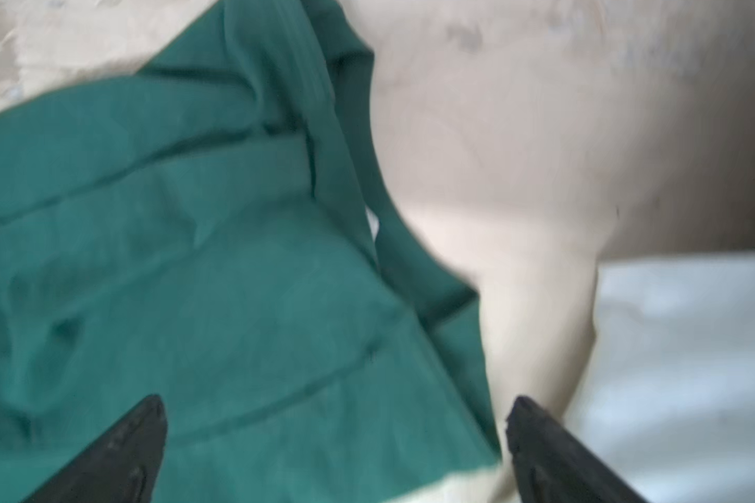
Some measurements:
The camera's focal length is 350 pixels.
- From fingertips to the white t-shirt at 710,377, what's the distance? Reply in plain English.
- The white t-shirt at 710,377 sits 0.156 m from the gripper's fingertips.
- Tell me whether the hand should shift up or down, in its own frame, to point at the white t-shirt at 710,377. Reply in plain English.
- In the gripper's frame, pointing straight at the white t-shirt at 710,377 requires the gripper to move down.
